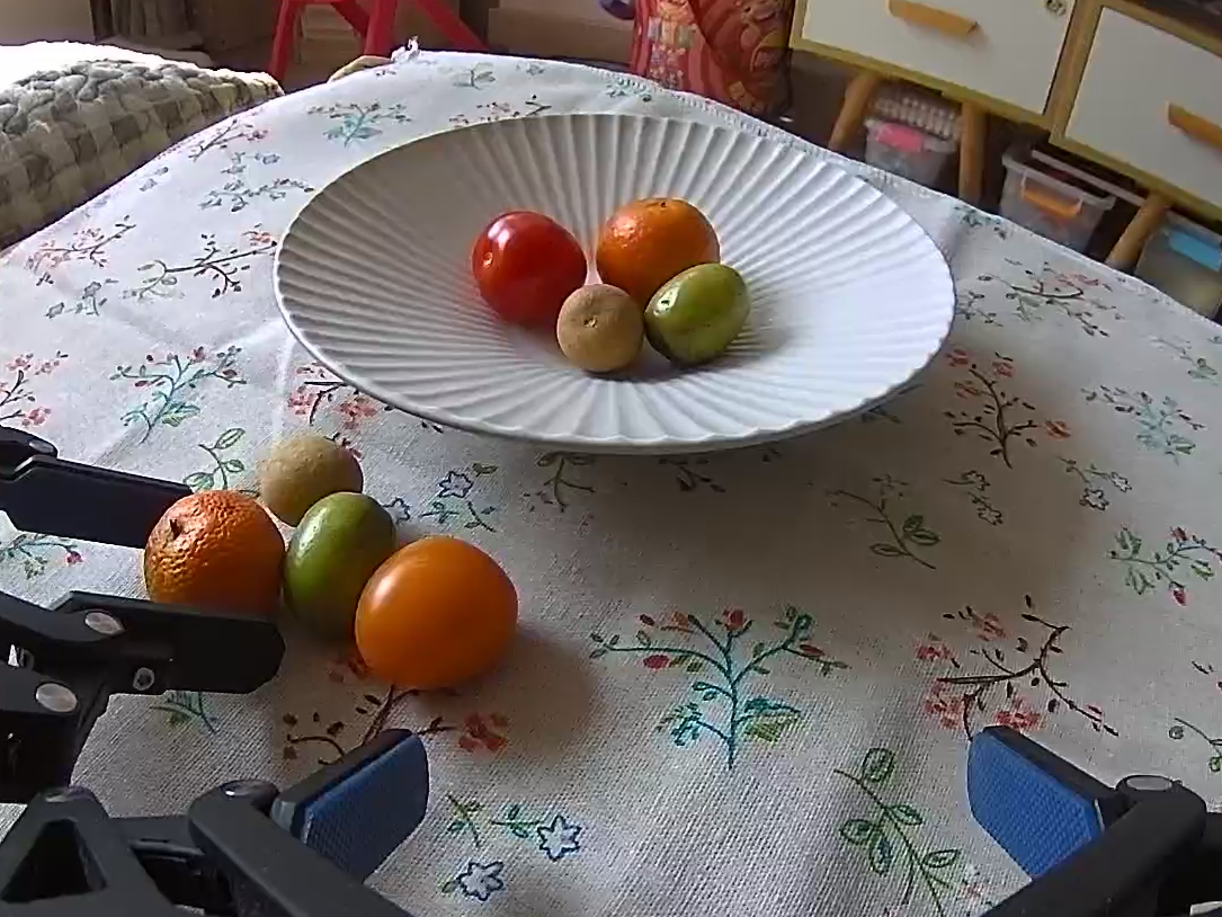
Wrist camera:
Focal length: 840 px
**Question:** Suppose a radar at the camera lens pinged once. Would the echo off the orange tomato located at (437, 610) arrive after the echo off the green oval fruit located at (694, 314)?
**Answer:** No.

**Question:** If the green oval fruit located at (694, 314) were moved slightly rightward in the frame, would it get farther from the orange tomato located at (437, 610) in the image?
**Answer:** Yes.

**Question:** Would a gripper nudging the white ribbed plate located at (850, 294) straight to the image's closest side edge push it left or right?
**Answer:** Right.

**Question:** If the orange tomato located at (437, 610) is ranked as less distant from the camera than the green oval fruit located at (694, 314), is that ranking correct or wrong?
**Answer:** Correct.

